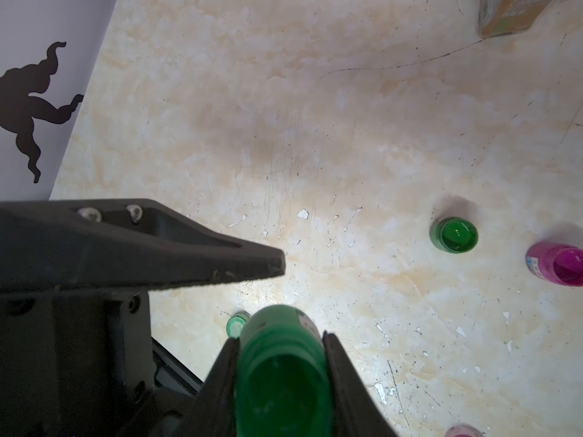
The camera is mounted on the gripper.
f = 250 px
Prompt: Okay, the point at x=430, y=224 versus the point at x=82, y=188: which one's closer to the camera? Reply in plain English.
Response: Closer: the point at x=430, y=224

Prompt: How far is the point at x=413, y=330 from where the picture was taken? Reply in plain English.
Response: I'd estimate 27.8 cm.

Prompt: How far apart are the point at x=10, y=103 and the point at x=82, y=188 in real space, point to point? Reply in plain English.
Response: Roughly 17.3 cm in a straight line.

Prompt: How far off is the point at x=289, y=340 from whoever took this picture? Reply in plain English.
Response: It's roughly 6.9 cm from the lens.

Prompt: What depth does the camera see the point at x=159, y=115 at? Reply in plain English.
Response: Roughly 36.5 cm from the viewpoint.

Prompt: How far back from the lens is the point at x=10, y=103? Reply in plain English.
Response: Approximately 37.9 cm.

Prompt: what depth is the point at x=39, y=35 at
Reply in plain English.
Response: Approximately 37.5 cm.

